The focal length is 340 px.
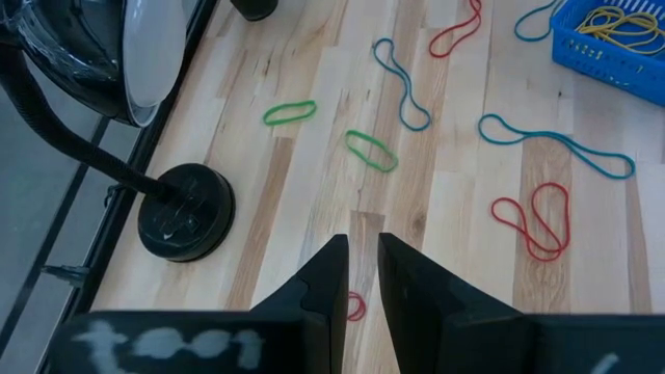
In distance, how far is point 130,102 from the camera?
8.36 inches

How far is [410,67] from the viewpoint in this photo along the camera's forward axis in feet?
1.410

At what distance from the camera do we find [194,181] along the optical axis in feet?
1.385

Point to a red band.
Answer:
[356,305]

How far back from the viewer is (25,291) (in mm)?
1503

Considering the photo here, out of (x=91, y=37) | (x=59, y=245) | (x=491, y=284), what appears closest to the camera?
(x=91, y=37)

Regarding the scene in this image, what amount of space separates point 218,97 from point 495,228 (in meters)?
0.414

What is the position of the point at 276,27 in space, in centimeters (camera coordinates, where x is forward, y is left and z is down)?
(52.1, 9.0, -25.4)

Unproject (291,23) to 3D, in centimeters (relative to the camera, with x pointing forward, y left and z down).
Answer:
(51.6, 6.7, -25.8)

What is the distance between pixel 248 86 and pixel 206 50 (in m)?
0.125

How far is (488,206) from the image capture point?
34.6cm

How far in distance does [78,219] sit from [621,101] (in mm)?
1968

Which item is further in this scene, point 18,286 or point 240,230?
point 18,286

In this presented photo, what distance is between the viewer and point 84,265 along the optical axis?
433 millimetres

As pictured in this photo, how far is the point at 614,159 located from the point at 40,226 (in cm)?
221.8

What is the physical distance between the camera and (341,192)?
396mm

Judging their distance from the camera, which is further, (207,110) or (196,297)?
(207,110)

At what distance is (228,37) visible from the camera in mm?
543
